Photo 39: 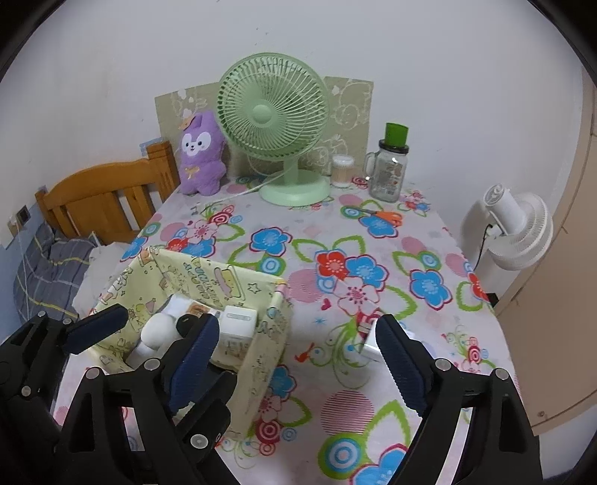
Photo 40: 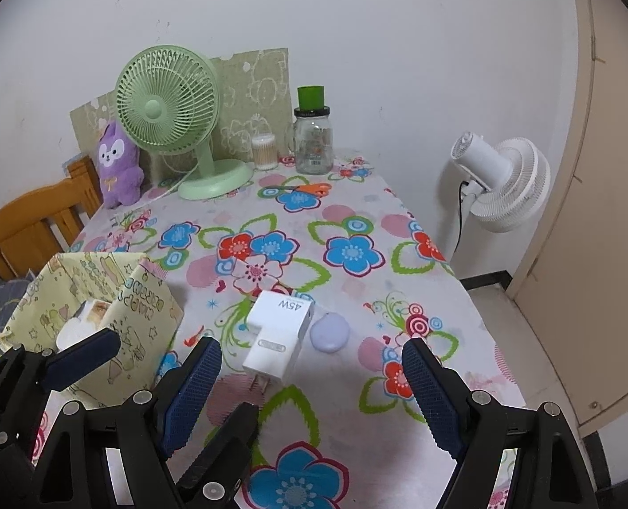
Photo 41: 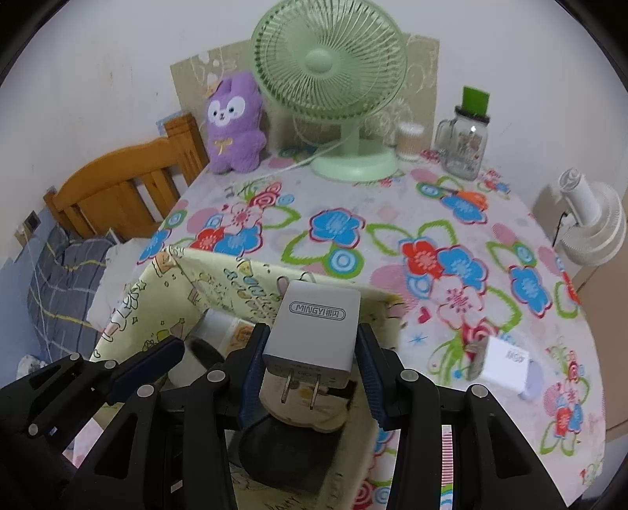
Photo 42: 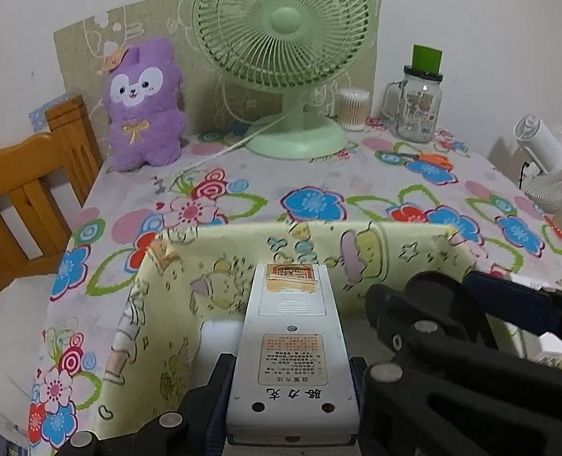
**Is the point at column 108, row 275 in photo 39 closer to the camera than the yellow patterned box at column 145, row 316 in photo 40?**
nope

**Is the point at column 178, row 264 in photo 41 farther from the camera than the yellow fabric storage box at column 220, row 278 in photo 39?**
nope

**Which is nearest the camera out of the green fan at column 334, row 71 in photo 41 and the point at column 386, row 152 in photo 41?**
the green fan at column 334, row 71 in photo 41

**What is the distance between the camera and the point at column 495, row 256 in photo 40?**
about 107.1 centimetres

